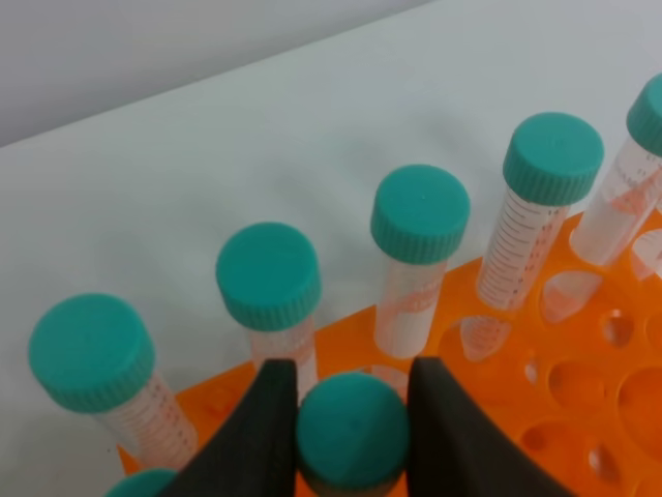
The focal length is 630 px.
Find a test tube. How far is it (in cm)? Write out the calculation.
Position in the image: (353, 434)
Endpoints: (297, 434), (409, 434)
Size in the image = 409 - 297 = 112 px
Physical size ≈ 1.9 cm
Depth = focal length × physical size / size in the image = 630 × 1.9 / 112 = 10.7 cm
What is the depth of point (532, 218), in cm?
16.0
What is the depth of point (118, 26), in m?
0.315
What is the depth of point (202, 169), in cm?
31.0
